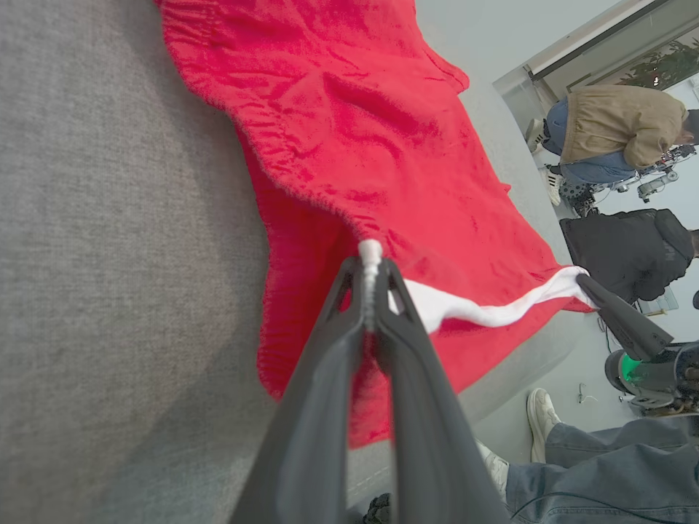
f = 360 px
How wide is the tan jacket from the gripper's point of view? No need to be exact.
About 0.3 meters
